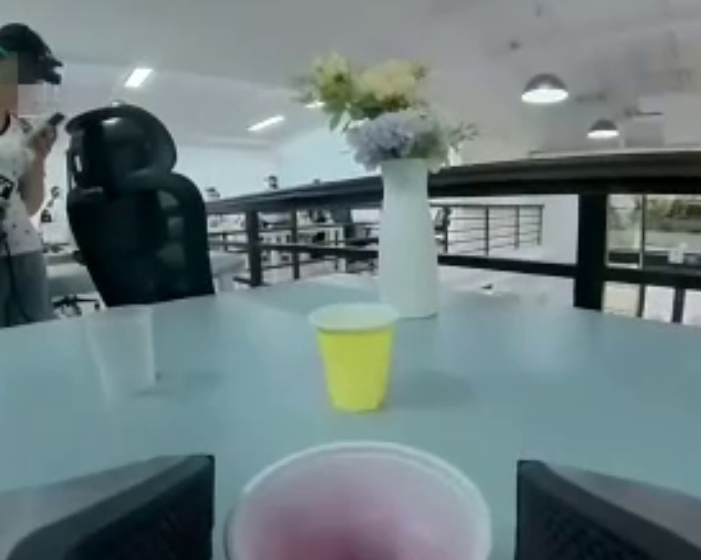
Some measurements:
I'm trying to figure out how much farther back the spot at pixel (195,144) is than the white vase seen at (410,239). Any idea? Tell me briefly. Looks like 390.2cm.
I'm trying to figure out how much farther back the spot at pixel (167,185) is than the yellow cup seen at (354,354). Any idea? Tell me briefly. Looks like 41.3cm.
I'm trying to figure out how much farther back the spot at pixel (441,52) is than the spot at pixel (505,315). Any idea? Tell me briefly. Looks like 383.0cm.
